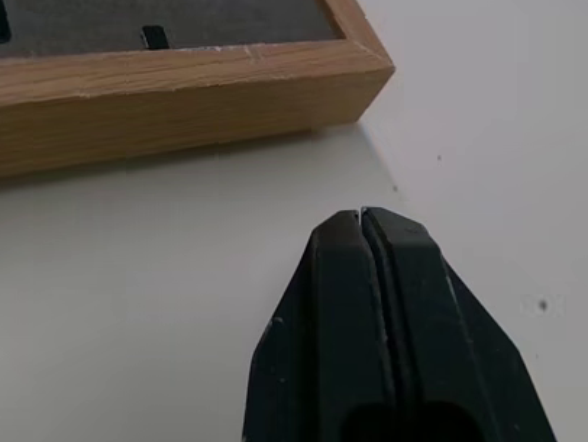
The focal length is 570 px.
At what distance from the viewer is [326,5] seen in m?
0.139

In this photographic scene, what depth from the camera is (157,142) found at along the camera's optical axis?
0.119 metres

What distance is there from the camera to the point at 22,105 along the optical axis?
95mm

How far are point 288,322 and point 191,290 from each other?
51 mm

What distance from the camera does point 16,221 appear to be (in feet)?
0.361

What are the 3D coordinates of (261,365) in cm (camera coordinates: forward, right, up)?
(6.6, -0.4, -1.6)

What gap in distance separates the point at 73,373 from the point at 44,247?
25 millimetres

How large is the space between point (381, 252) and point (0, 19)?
9.1 centimetres

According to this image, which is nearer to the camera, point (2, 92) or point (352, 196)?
point (2, 92)

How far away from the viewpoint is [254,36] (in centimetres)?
13.0

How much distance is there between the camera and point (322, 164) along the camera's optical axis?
143 mm

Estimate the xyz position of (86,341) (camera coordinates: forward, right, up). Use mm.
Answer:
(105, -37, -22)

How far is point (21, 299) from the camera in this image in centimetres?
10.5

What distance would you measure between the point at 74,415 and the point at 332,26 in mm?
101

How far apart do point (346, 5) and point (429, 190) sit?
0.173ft

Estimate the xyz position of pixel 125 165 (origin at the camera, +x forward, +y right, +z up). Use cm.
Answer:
(12.3, -3.6, 1.2)

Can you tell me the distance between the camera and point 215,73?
111 mm

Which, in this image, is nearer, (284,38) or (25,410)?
(25,410)

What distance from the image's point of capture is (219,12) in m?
0.131

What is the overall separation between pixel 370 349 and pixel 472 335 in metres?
0.012
